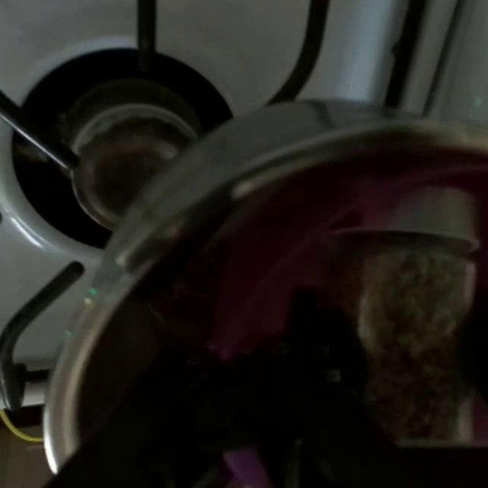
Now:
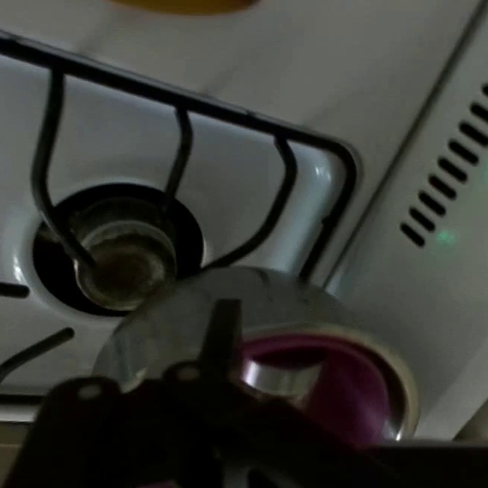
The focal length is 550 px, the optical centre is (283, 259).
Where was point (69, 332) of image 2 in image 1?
[77, 268]
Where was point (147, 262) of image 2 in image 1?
[162, 158]
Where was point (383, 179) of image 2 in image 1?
out of view
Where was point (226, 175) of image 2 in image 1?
[241, 8]
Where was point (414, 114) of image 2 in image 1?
out of view
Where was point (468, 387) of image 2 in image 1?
out of view
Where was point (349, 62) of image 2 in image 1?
out of view
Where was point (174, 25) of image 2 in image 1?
out of view
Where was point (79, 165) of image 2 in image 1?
[30, 30]
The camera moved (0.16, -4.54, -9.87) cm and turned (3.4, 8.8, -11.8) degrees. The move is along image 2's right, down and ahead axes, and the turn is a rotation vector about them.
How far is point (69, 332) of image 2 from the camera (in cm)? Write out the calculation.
Match in image 1: (77, 268)
Lens distortion: small
Corrected for the turn = (77, 268) rotated by (-3.4, -8.8, 11.8) degrees = (-26, 248)
Shift in x = -26 - 69 = -95 px
Pixels from centre = -26 - 283 = -309 px
Depth = (focal length × move right - pixels from centre × move ahead) / shift = (550 × 0.16 - (-309) × (-9.87)) / (-95) = (88 - 3049.83) / (-95) = -2961.83 / (-95) = 31.2 cm
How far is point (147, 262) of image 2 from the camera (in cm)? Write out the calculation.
Match in image 1: (162, 158)
Lens distortion: small
Corrected for the turn = (162, 158) rotated by (-3.4, -8.8, 11.8) degrees = (93, 155)
Shift in y = 155 - 262 = -107 px
Pixels from centre = 155 - 259 = -104 px
Depth = (focal length × move down - pixels from centre × move ahead) / shift = (550 × (-4.54) - (-104) × (-9.87)) / (-107) = (-2497 - 1026.48) / (-107) = -3523.48 / (-107) = 32.9 cm
